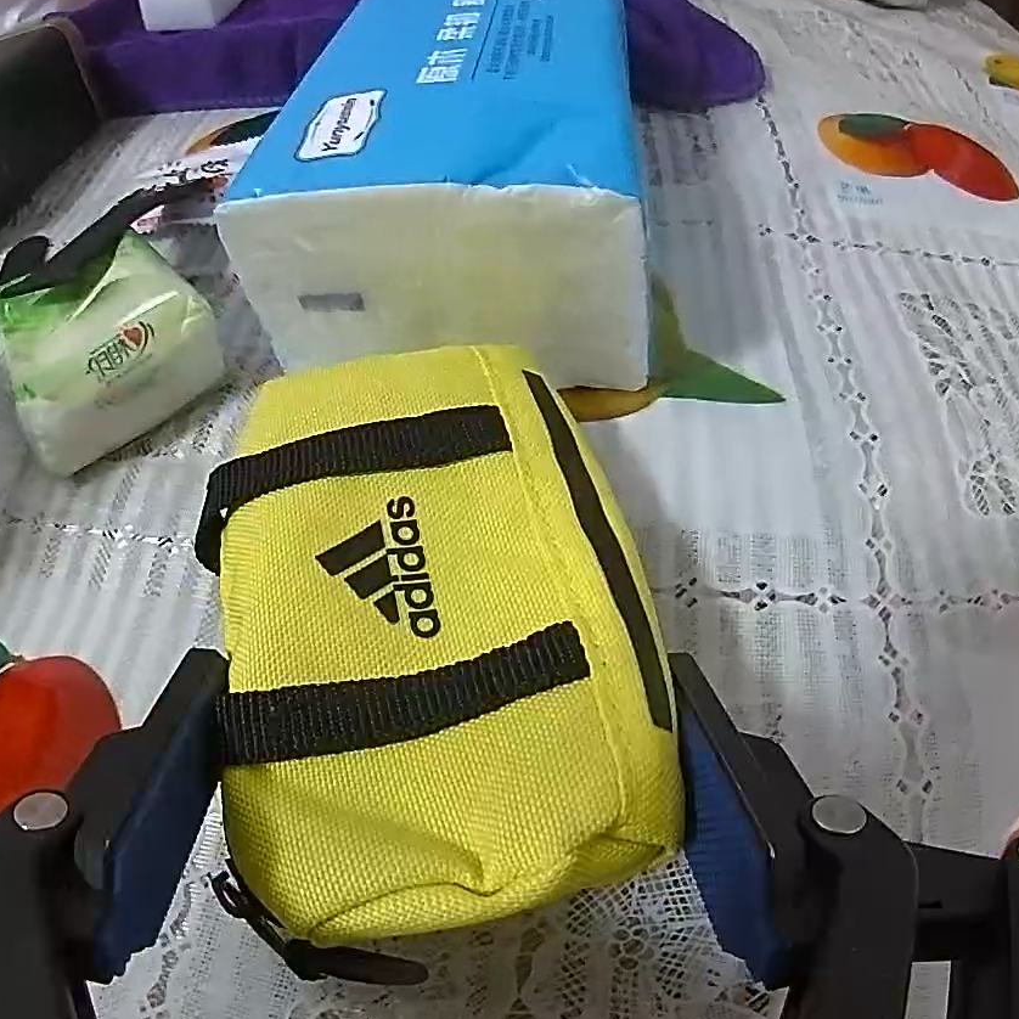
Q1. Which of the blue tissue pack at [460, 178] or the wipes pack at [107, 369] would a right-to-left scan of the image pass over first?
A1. the blue tissue pack

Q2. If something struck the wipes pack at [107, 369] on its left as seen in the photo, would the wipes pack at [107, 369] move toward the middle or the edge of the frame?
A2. the middle

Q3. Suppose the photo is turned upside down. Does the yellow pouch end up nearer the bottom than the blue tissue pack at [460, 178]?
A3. no

